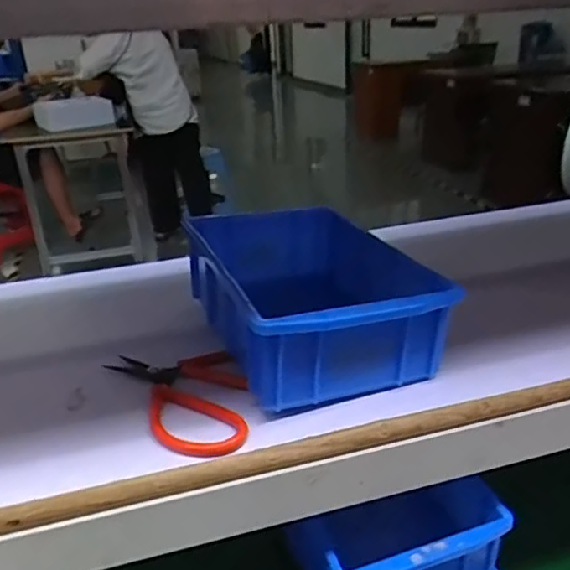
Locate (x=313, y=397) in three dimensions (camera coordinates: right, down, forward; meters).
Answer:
(0.017, 0.066, 0.343)

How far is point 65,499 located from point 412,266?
0.824 ft

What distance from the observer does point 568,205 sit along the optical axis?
2.230ft

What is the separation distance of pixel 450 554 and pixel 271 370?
18.1 centimetres

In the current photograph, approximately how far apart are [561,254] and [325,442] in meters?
0.397

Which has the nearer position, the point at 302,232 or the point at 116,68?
the point at 302,232

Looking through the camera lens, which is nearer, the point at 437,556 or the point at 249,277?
the point at 437,556

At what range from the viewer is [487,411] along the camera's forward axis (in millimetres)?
357

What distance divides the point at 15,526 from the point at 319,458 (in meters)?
0.162

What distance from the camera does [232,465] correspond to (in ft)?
1.051

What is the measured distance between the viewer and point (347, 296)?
478mm

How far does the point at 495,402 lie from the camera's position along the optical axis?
0.356 meters

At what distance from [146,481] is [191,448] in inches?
1.13

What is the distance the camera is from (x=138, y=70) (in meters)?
2.694

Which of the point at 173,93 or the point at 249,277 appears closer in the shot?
the point at 249,277

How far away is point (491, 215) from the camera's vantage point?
2.059ft

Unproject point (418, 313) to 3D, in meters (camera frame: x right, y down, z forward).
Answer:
(0.077, 0.016, 0.338)

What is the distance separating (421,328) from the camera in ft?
1.151

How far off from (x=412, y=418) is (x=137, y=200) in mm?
2662

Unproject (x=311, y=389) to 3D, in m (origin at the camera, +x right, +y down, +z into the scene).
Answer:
(0.015, 0.060, 0.340)

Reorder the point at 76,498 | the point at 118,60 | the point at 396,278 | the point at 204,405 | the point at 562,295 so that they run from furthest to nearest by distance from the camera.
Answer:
the point at 118,60, the point at 562,295, the point at 396,278, the point at 204,405, the point at 76,498

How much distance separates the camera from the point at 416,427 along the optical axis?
347mm

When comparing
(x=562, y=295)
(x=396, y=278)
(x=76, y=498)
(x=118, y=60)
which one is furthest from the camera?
(x=118, y=60)
